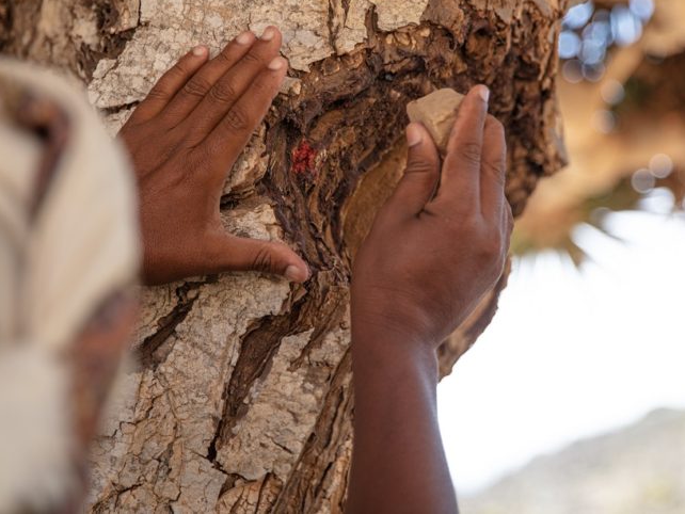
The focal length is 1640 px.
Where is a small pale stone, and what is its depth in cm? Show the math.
Pixel: (435, 113)
Opposite edges: (437, 149), (440, 90)
Apparent size = √((440 − 437)² + (149 − 90)²) = 59 px
Actual size ≈ 4.3 cm
Distance = focal length × actual size / apparent size = 1640 × 4.3 / 59 = 119.5 cm
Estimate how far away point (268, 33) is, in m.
1.18
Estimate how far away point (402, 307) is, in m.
1.06
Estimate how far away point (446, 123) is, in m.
1.16
